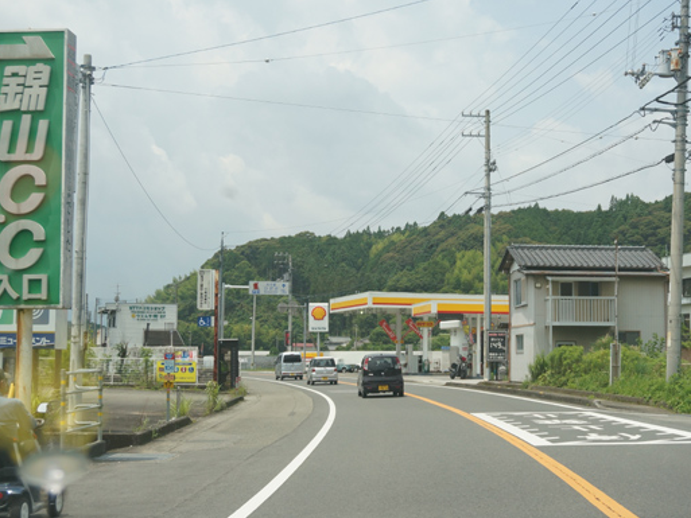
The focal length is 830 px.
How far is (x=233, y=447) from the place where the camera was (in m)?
14.9

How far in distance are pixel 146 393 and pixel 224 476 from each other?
23.6 metres

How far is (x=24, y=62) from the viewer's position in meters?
13.2

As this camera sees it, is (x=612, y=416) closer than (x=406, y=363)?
Yes

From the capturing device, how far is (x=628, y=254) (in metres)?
41.2

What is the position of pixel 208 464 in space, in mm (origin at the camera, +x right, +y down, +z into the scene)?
(-2049, 3074, 12356)

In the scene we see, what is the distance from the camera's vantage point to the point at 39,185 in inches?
502

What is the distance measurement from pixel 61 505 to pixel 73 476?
3065 millimetres

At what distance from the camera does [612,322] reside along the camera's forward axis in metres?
39.5

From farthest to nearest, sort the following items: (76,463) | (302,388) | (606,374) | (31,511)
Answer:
(302,388), (606,374), (76,463), (31,511)

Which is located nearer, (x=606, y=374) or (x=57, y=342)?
(x=57, y=342)

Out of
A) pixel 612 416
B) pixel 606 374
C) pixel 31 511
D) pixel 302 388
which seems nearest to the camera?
pixel 31 511

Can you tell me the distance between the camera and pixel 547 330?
3994 cm

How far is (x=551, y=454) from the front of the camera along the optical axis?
12194 millimetres

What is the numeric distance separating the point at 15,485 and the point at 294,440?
832cm

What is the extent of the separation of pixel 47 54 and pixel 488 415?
12983 millimetres

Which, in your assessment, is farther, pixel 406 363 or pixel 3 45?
pixel 406 363

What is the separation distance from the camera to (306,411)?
24.7m

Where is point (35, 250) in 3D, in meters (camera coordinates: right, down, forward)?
(-4.82, -0.13, 12.82)

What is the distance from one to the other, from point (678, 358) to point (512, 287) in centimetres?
2025

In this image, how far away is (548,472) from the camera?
10.3 metres

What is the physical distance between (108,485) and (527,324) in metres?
32.3

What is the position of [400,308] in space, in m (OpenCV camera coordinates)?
(4.36, 3.94, 65.33)
